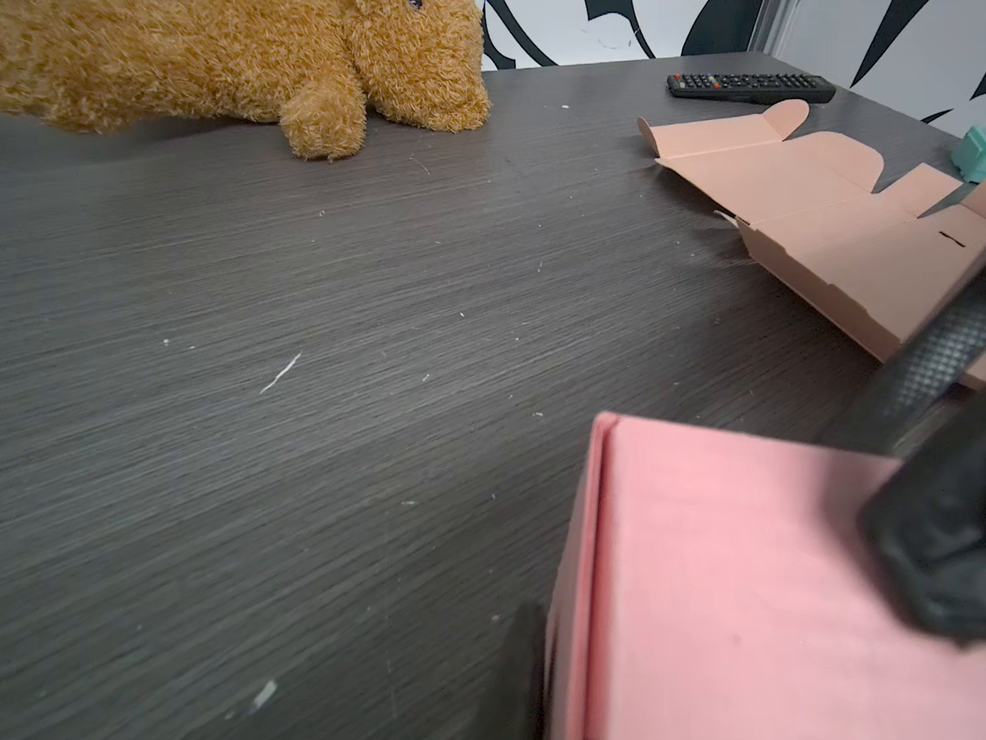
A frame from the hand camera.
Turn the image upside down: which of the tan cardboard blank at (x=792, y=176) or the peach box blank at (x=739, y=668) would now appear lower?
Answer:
the tan cardboard blank
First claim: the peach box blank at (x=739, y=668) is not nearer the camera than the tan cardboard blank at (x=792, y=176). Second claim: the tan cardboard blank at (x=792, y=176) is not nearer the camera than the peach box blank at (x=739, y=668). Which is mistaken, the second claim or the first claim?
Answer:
the first claim
